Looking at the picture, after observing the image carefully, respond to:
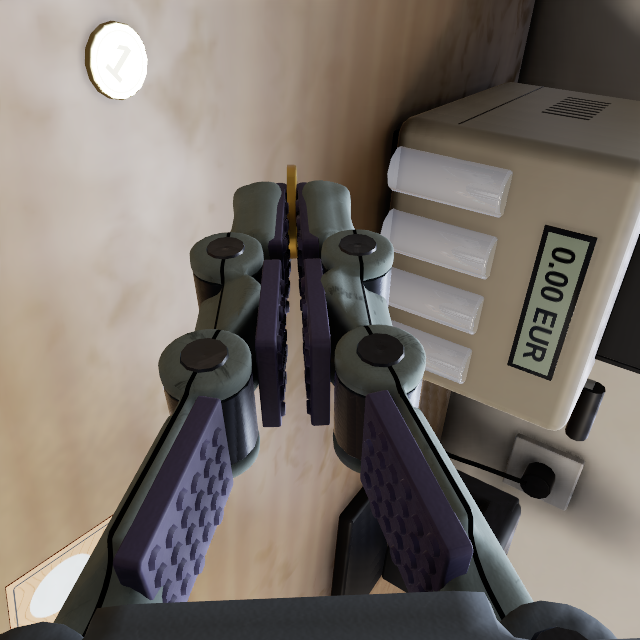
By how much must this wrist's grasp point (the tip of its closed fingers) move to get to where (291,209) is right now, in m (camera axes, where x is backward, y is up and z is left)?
(-0.003, 0.012, 0.001)

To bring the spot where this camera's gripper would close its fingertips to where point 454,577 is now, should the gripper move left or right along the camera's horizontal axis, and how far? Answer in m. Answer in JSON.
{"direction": "right", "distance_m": 0.023}

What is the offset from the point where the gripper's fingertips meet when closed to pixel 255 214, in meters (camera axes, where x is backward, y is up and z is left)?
(0.008, 0.009, 0.008)

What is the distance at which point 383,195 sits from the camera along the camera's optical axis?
389 millimetres

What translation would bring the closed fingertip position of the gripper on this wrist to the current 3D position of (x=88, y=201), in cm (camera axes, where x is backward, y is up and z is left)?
(-5.8, 2.5, 7.1)

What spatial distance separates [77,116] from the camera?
0.602 ft

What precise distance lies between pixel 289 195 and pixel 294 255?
0.053 feet

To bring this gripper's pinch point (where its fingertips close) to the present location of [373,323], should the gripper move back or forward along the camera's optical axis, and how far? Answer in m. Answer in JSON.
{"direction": "back", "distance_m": 0.030}

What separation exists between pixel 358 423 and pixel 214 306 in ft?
0.122

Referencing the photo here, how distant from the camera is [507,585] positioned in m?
0.073

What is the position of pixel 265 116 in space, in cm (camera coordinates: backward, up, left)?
(-26.0, 9.0, 2.4)

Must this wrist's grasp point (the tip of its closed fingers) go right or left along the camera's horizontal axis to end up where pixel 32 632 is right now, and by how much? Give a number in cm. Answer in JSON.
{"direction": "left", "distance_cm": 2.4}

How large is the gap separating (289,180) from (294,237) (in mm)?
14

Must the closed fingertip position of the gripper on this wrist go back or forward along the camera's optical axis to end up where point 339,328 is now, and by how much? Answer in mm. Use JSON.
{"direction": "back", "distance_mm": 30}

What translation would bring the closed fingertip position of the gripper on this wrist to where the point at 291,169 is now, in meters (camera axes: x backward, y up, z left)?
(-0.007, 0.022, 0.001)

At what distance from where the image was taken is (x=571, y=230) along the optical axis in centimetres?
32.3

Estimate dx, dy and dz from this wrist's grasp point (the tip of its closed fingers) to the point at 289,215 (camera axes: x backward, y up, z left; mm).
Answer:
(-3, 10, 1)

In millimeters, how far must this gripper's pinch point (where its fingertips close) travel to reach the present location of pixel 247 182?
137

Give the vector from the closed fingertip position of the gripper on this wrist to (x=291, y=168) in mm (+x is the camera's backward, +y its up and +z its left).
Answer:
(-8, 23, 1)

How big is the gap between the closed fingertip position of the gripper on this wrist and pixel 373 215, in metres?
0.256
